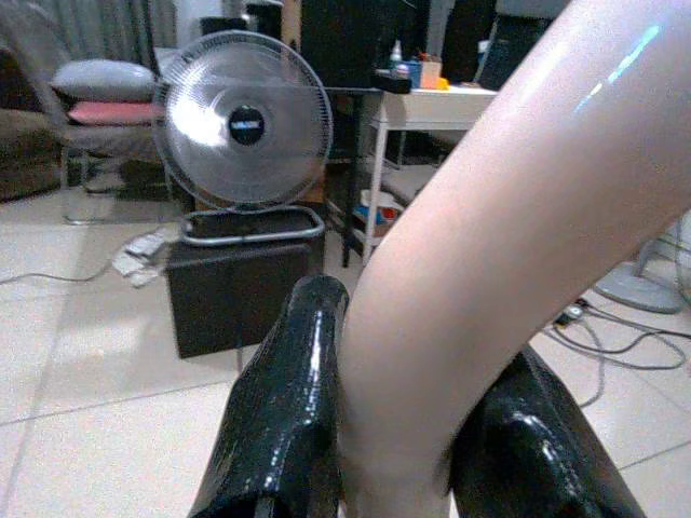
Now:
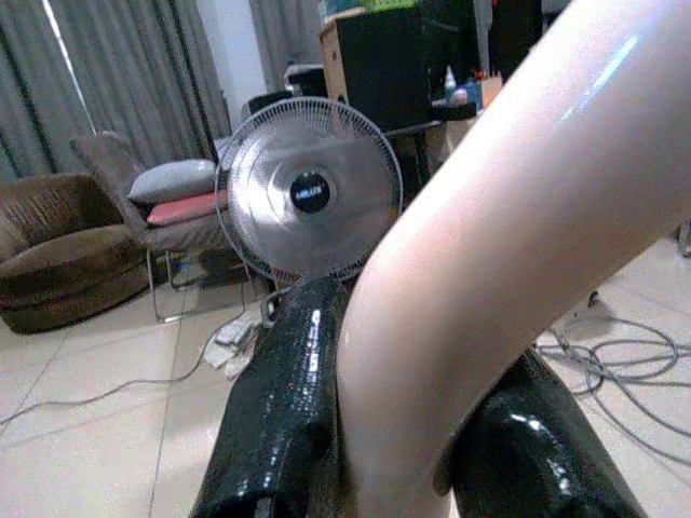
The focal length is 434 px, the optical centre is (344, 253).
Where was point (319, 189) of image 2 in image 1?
[255, 124]
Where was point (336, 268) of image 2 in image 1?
[257, 199]
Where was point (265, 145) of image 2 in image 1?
[211, 69]
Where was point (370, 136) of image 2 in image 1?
[312, 87]
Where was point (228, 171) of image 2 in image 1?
[170, 85]
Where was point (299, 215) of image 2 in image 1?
[232, 144]
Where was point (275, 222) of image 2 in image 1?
[208, 146]
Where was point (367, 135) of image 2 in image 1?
[309, 85]
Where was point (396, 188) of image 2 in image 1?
[326, 140]
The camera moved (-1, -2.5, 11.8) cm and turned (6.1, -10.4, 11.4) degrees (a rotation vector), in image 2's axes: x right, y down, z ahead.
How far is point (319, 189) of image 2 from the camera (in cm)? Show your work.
Match in image 1: (255, 124)
Lens distortion: small
Without the rotation = (255, 124) rotated by (-6.1, 10.4, -11.4) degrees = (318, 187)
Disparity in y = 187 − 189 = -2 px, too small to triangulate
Depth by eye ≈ 95.8 cm
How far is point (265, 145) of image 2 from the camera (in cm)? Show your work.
Match in image 1: (211, 69)
Lens distortion: small
Without the rotation = (211, 69) rotated by (-6.1, 10.4, -11.4) degrees = (270, 147)
Disparity in x = 270 − 265 = 5 px, too small to triangulate
Depth by eye ≈ 98.3 cm
